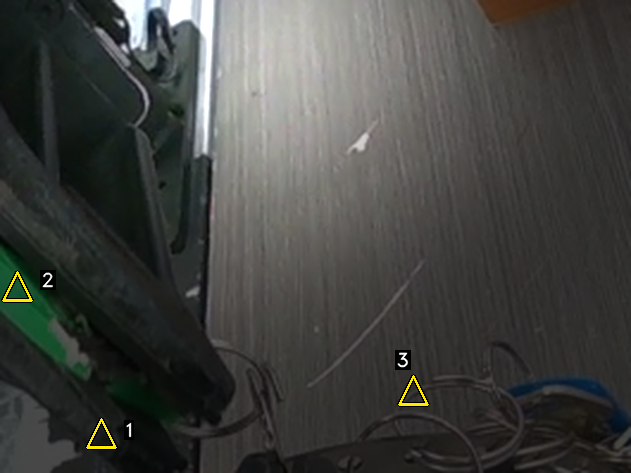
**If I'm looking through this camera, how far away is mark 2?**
10.3cm

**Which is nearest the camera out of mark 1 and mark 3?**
mark 1

